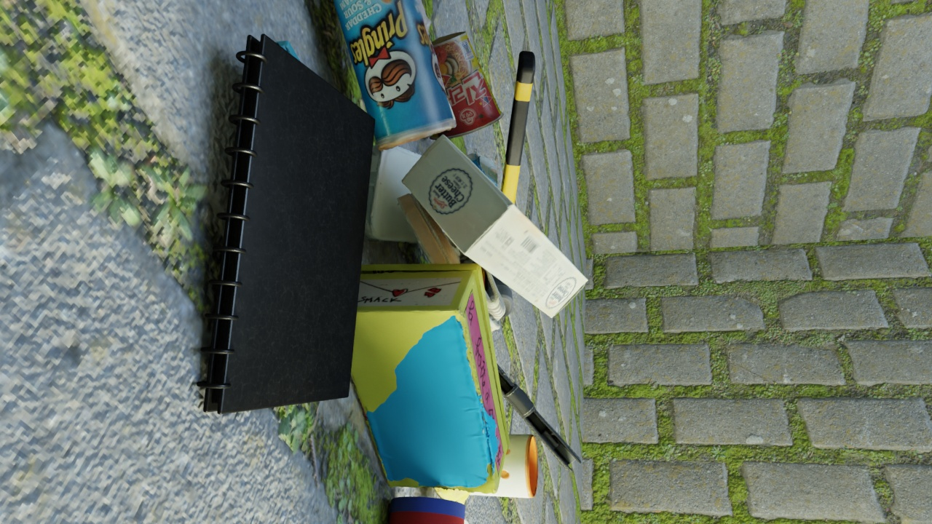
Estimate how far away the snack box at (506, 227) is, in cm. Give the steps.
Opposite edges: (419, 159), (566, 305)
Real size across the line of sight: about 19.5 cm
Size in the image = sqrt((566 - 419)^2 + (305 - 159)^2) = 207 px
Focal length: about 670 px
Depth = focal length * real size / size in the image = 670 * 19.5 / 207 = 63.1 cm
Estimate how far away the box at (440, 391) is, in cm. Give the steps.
Opposite edges: (430, 265), (430, 486)
Real size across the line of sight: about 20.7 cm
Size in the image = 486 - 265 = 221 px
Depth = focal length * real size / size in the image = 670 * 20.7 / 221 = 62.8 cm
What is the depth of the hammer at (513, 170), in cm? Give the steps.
Opposite edges: (523, 51), (496, 321)
Real size across the line of sight: about 34.6 cm
Size in the image = sqrt((523 - 496)^2 + (321 - 51)^2) = 271 px
Depth = focal length * real size / size in the image = 670 * 34.6 / 271 = 85.5 cm
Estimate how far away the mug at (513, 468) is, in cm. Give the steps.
Opposite edges: (470, 494), (535, 493)
Real size across the line of sight: about 8.9 cm
Size in the image = sqrt((535 - 470)^2 + (494 - 493)^2) = 65 px
Depth = focal length * real size / size in the image = 670 * 8.9 / 65 = 91.7 cm
